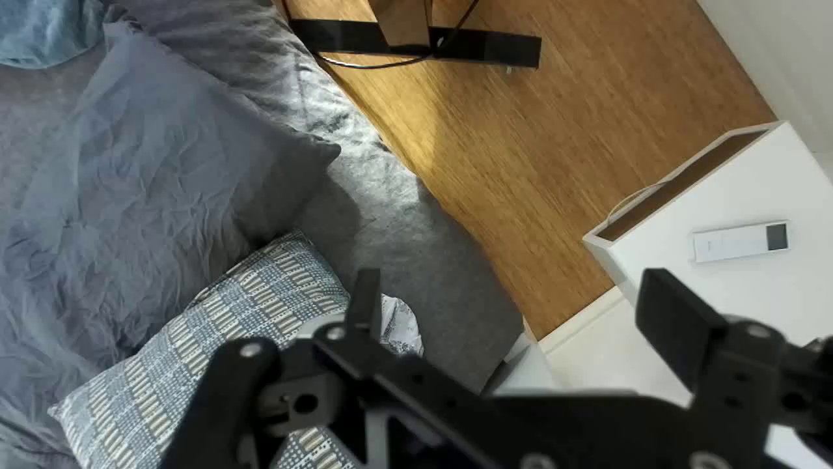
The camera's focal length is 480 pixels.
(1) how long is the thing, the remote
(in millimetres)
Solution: 127 mm
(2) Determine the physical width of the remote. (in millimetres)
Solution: 45 mm
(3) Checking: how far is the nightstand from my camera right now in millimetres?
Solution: 662 mm
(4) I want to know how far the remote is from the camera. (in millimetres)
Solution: 663 mm
